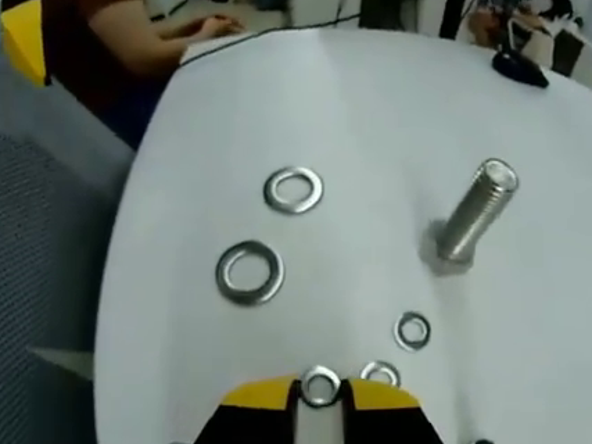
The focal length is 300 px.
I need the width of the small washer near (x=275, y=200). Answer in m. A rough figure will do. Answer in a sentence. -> The small washer near (x=275, y=200) is approximately 0.04 m in width.
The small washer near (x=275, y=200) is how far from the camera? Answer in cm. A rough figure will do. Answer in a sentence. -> The small washer near (x=275, y=200) has a depth from the camera of 17 cm.
